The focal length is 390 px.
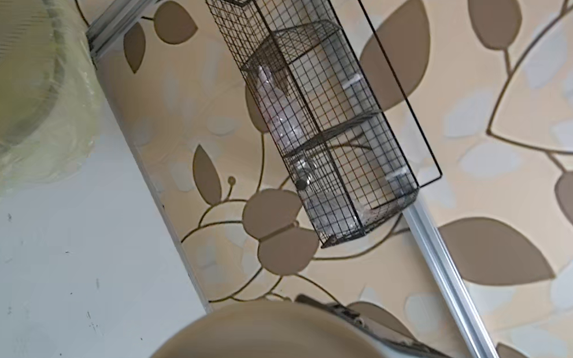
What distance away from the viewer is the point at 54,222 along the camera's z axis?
53.3 centimetres

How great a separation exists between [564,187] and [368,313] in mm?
321

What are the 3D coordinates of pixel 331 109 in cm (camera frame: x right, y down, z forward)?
(6.5, -9.6, 57.7)

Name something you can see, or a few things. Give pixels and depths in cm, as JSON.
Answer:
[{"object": "yellow liner", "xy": [52, 175], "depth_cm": 28.9}, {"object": "bin", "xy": [44, 36], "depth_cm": 30.3}]

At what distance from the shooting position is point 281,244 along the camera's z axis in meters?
0.69

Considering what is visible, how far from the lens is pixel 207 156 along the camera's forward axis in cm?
72.0

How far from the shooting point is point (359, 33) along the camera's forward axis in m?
0.57

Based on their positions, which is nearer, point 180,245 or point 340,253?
point 340,253

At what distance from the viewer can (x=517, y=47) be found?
0.50m

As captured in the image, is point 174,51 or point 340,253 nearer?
point 340,253

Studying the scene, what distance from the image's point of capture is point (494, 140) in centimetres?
52.5

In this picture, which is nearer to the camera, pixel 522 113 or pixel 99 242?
pixel 522 113

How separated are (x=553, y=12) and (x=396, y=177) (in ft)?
0.85

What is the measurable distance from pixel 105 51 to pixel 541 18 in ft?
2.41

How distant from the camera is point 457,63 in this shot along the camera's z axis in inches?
20.76

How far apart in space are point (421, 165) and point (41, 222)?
0.54 metres

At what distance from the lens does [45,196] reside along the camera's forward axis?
21.10 inches

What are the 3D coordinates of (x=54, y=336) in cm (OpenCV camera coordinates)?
(-29.4, 18.6, 47.2)
